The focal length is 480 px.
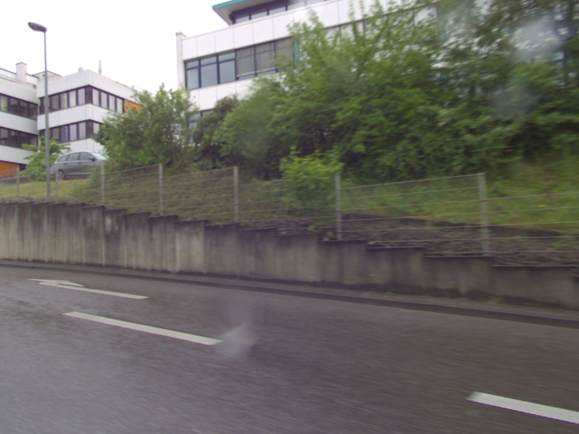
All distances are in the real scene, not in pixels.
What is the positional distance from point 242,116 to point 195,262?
4118mm

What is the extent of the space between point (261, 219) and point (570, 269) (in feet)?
18.8

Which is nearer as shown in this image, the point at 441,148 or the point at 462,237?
the point at 462,237

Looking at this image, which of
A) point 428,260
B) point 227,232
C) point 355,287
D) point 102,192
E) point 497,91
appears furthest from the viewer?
point 102,192

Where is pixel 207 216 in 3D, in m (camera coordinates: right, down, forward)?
(-1.97, 0.00, 11.38)

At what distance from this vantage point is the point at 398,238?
8.98 meters

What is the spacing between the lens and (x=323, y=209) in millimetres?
10088

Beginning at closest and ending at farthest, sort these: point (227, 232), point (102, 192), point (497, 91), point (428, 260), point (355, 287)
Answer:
point (428, 260)
point (355, 287)
point (227, 232)
point (497, 91)
point (102, 192)

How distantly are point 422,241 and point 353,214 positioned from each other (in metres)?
1.82

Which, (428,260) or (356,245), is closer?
(428,260)

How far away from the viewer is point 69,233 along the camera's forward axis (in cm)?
1416

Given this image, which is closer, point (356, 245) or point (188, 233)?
point (356, 245)

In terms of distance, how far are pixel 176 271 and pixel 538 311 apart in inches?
297

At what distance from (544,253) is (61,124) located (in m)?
44.5

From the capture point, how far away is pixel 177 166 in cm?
1527

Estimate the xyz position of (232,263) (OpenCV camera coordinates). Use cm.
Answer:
(-127, 100, 1067)

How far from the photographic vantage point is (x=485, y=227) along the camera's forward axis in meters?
9.25

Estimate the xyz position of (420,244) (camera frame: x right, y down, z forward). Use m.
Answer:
(2.17, 0.46, 8.67)

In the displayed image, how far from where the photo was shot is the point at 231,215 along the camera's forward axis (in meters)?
11.3

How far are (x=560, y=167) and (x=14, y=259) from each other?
16062mm

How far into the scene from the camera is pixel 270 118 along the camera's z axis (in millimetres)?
12804

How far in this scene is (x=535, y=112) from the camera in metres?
11.7

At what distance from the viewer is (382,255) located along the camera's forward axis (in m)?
8.84
